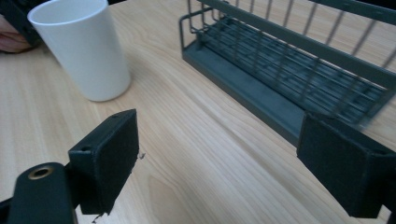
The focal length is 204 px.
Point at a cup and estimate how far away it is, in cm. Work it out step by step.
Position in the image: (82, 49)
Edges: (60, 63), (114, 25)
Size in the image = sqrt((114 - 60)**2 + (63 - 25)**2) = 66 px
Real size ~ 7.0 cm
Depth = focal length * real size / size in the image = 204 * 7.0 / 66 = 21.6 cm
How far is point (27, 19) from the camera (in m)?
0.27
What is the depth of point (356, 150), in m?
0.07
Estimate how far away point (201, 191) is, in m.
0.17
